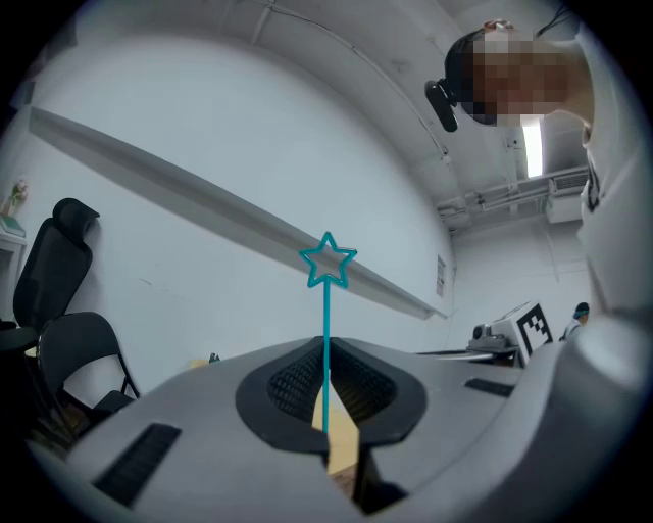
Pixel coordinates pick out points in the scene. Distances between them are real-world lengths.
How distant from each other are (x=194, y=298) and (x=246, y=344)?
0.349m

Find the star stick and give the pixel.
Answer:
(327, 305)

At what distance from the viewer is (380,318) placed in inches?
51.69

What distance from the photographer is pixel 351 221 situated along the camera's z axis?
3.247 feet

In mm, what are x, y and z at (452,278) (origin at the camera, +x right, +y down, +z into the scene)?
(2345, 310, 2404)

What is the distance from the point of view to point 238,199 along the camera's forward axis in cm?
62.8

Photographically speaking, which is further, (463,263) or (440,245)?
(463,263)

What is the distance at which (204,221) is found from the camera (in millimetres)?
643

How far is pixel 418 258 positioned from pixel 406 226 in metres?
0.396

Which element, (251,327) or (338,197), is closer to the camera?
(251,327)

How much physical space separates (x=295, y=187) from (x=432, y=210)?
2.337m

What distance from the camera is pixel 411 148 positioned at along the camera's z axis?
1580 mm

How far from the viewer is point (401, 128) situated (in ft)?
4.522

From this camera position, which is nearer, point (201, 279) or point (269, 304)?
point (201, 279)

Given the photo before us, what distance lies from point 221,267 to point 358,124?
5.859 ft

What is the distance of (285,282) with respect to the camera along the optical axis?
86.1 centimetres

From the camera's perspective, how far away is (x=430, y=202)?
2.131 m

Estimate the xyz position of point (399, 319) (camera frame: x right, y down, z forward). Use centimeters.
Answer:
(77.6, 61.5, 150.3)
